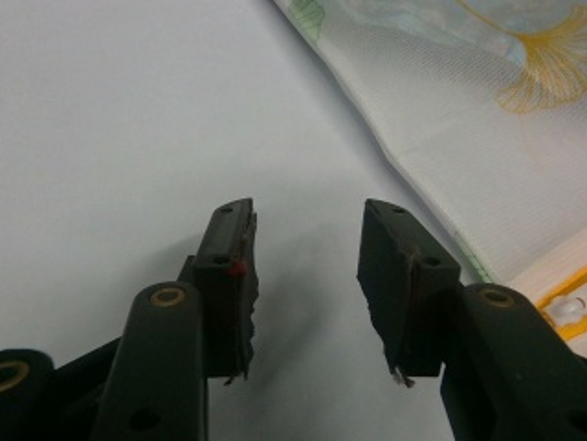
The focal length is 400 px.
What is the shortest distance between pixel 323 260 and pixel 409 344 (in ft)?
0.182

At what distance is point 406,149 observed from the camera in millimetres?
151

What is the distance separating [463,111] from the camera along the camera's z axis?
162 mm

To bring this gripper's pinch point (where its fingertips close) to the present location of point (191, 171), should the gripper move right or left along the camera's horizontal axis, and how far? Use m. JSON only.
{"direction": "left", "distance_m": 0.039}

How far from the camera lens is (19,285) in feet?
0.380

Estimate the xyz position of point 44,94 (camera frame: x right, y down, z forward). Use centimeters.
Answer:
(-9.5, -4.8, 14.6)

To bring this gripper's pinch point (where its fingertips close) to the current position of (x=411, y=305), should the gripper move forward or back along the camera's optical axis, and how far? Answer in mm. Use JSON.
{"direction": "back", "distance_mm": 39}

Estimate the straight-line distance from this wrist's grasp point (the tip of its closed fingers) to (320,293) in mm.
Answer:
20

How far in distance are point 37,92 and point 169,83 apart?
0.164ft

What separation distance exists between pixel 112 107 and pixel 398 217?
0.115 meters

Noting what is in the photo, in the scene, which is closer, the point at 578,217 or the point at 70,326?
the point at 70,326

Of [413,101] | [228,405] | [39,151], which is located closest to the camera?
[228,405]

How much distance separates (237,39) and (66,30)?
0.072 metres

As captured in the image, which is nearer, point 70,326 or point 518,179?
point 70,326

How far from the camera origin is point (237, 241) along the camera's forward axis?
8.2 centimetres

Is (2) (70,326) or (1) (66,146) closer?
(2) (70,326)

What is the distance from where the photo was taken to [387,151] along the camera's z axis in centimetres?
15.0

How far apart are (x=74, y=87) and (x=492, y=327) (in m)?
0.159

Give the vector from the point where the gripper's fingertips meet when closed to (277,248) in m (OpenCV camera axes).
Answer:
(-0.008, 0.002, 0.016)

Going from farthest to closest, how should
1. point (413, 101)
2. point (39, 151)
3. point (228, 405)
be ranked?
point (413, 101), point (39, 151), point (228, 405)

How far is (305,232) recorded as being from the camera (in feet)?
0.438

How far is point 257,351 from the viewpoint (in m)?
0.116

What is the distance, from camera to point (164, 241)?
0.127 m

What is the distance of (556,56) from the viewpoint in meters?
0.181

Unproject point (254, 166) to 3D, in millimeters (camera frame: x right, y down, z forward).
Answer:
(-14, -19, 142)

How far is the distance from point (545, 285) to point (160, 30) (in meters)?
0.175

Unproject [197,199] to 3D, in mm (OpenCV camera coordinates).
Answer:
(-33, -7, 134)
